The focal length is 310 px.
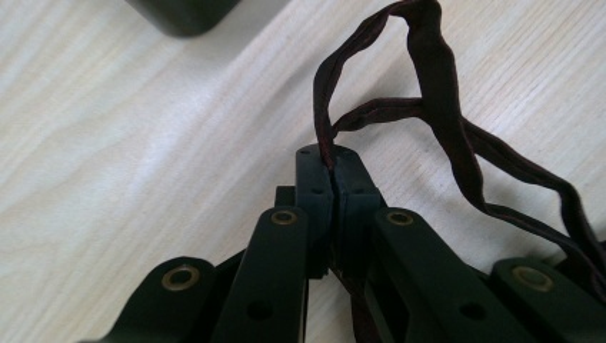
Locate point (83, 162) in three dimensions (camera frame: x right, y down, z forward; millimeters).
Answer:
(-88, -4, 123)

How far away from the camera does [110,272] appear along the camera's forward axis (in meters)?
0.123

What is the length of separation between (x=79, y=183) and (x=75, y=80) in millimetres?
41

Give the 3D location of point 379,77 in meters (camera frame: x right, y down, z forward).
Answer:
(0.030, -0.037, 0.121)

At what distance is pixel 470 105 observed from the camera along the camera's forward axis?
121 mm

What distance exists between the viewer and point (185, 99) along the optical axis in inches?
4.83

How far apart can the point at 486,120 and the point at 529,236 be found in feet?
0.158

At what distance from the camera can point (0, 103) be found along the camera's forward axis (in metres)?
0.124

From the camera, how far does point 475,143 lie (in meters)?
0.118

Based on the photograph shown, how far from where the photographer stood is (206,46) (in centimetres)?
12.3

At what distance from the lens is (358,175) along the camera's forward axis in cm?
9.0

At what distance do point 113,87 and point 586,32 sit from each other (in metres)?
0.187

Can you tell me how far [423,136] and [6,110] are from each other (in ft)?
0.548

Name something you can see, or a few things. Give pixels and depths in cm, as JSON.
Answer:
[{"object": "strap", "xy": [436, 92], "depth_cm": 9.3}]

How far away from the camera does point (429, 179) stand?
4.76 inches
